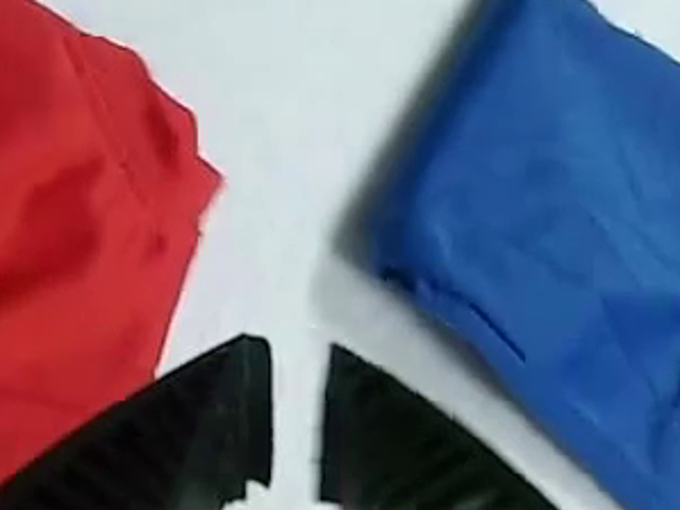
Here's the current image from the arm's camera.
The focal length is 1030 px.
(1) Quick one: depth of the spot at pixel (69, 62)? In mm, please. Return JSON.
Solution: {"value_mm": 288}
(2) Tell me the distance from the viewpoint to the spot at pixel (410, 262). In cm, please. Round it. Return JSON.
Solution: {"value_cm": 31}
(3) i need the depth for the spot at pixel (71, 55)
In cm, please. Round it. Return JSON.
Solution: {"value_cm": 29}
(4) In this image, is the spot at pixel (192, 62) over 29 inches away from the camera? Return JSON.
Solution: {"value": false}
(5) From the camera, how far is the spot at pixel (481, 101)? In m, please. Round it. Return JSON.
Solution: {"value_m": 0.34}
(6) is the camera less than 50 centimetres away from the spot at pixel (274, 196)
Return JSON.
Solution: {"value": true}
